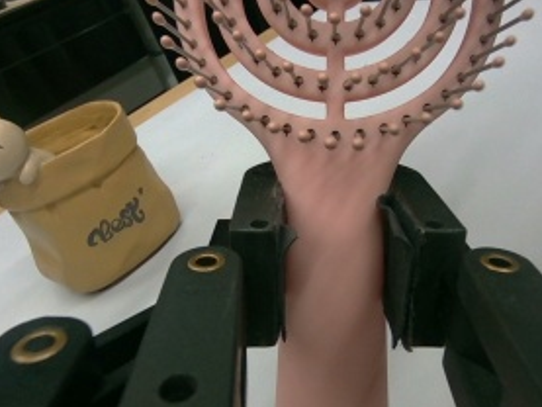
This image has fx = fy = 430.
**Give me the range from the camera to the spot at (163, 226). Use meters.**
0.252 m

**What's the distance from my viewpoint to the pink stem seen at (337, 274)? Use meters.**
0.094 m

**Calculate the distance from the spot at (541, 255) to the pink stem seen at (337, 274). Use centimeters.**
12.5 cm

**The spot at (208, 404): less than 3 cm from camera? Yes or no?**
No

